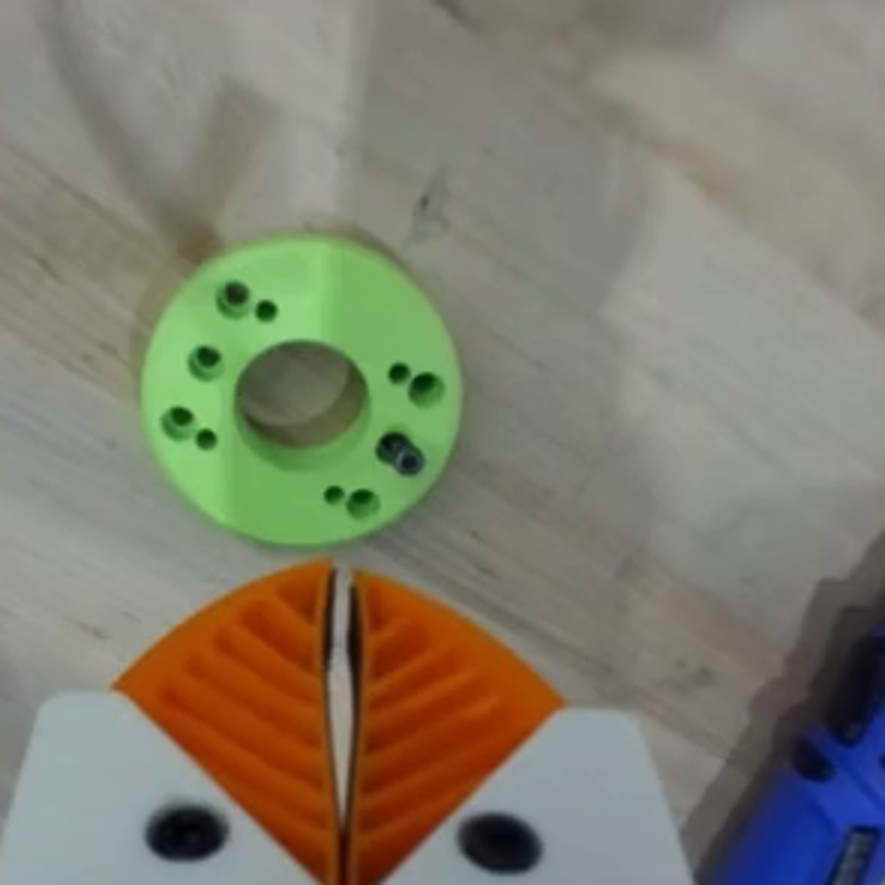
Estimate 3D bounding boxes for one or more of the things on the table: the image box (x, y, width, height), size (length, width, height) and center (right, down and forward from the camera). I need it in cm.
1. green plastic ring: [141, 234, 321, 312], [8.8, 8.5, 2.4], [-4.0, -1.5, 31.4] cm

